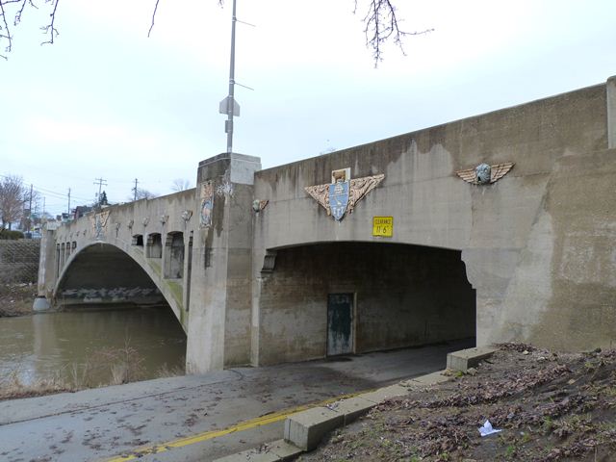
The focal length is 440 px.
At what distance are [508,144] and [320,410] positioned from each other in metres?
4.54

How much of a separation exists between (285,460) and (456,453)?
5.65 ft

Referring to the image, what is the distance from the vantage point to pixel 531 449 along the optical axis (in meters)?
3.04

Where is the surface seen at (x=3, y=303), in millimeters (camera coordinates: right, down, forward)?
(-22268, 5312, 32406)

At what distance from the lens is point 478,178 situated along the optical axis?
6680mm

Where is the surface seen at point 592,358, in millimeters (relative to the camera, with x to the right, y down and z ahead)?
(2747, 1232, 4281)

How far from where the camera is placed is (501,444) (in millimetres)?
3234

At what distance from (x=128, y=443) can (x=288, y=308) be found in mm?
6035

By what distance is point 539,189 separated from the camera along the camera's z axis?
6008 mm

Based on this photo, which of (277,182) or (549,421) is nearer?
(549,421)

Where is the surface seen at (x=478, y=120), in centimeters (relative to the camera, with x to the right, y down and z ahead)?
(263, -170, 684)

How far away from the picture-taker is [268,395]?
28.8 ft

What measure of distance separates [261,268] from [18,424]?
6.00 m

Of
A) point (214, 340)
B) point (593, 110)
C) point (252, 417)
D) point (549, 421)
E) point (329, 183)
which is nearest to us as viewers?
point (549, 421)

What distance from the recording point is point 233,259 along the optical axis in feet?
38.0

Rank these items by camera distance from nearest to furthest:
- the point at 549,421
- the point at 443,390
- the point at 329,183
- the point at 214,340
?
the point at 549,421 < the point at 443,390 < the point at 329,183 < the point at 214,340

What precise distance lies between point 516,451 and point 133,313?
113 ft

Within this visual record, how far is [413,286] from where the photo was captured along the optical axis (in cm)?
1447

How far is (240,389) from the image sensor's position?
30.1 feet

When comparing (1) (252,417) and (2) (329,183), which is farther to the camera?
(2) (329,183)

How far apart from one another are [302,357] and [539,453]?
941 cm

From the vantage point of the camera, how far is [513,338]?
568 centimetres

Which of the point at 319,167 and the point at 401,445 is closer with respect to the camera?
the point at 401,445
